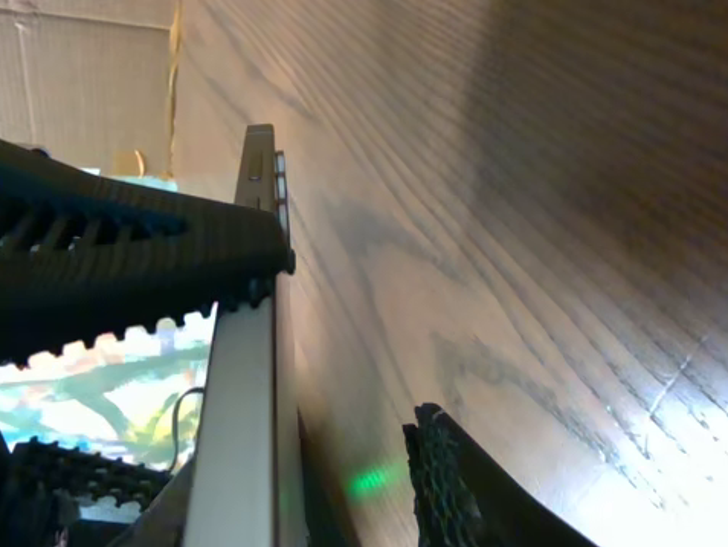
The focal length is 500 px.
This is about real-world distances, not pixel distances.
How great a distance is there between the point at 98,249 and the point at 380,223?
19.2 centimetres

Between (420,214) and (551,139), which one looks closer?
(551,139)

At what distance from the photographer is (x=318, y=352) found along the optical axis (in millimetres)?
322

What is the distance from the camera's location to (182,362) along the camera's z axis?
3.494 ft

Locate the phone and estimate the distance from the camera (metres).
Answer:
[252,379], 0.061 metres

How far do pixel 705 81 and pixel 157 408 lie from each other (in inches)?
47.42

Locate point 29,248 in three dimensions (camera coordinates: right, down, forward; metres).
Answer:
(-0.049, -0.004, 0.068)

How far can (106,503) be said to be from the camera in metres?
0.121

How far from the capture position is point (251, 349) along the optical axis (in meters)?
0.064

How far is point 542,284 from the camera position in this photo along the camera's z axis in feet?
0.551

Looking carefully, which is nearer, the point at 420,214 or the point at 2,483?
the point at 2,483

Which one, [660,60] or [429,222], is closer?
[660,60]

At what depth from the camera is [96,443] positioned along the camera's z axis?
43.46 inches

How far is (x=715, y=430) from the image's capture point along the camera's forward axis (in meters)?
0.128

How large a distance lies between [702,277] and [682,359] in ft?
0.071

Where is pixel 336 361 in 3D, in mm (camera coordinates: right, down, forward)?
(-17, 53, 301)

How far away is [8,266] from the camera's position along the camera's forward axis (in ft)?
0.175
